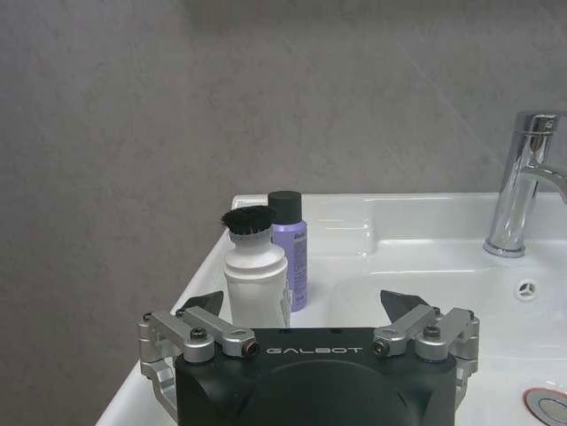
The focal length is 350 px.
<question>Which would the camera see as farther away: the surface at (52, 52) or the chrome faucet near (523, 187)?</question>
<answer>The surface at (52, 52).</answer>
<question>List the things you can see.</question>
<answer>Gripper, white bristle-topped container, purple bottle, sink, faucet, drain, grey wall</answer>
<question>Is the black cap near (285, 208) out past 20 centimetres from the camera?</question>
<answer>Yep.</answer>
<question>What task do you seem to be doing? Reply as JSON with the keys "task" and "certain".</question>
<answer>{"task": "possibly reaching for an item on the sink", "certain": false}</answer>
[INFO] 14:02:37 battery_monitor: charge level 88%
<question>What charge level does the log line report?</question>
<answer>The log line reports a charge level of 88%.</answer>
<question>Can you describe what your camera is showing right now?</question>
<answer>A gripper is in front of a white sink with a chrome faucet, where a white container topped with black bristles and a purple bottle stand against a grey wall.</answer>
